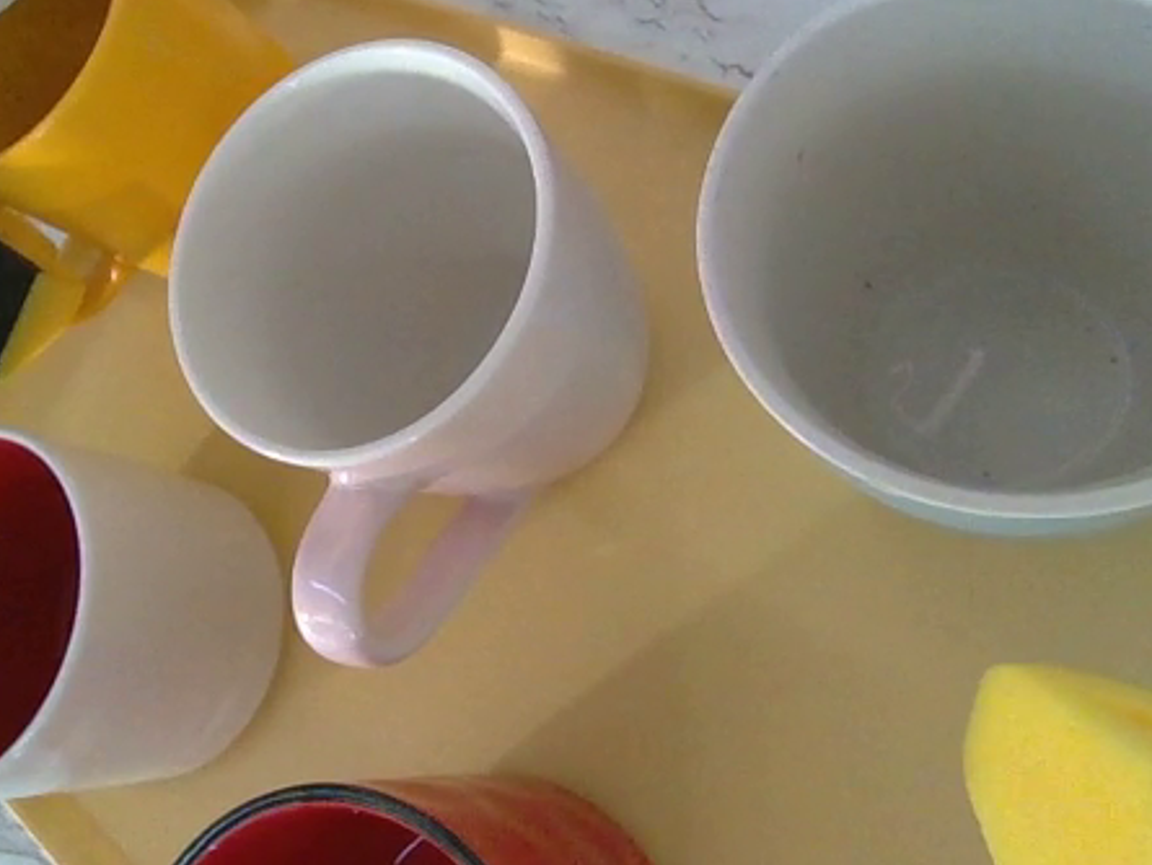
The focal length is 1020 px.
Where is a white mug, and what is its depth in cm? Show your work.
Position in the image: (384, 262)
Edges: (297, 73), (506, 541)
Size in the image = √((506 - 297)² + (541 - 73)²) = 513 px
True size ≈ 11.2 cm
Depth = focal length · true size / size in the image = 1020 · 11.2 / 513 = 22.3 cm
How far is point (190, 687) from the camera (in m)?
0.247
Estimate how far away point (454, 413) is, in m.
0.165
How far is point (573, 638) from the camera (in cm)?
24.8
